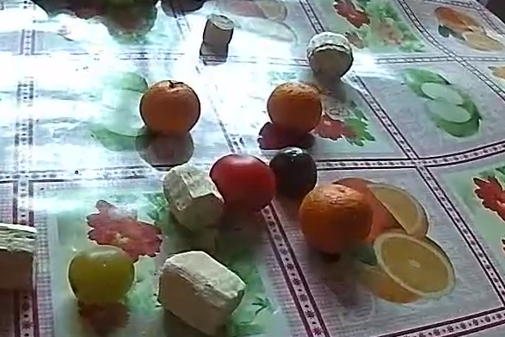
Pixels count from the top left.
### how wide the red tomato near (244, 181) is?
Somewhere near 2.8 cm.

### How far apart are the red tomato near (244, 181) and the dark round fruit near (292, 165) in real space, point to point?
roughly 3.6 cm

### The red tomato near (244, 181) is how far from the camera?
Somewhere near 25.8 cm.

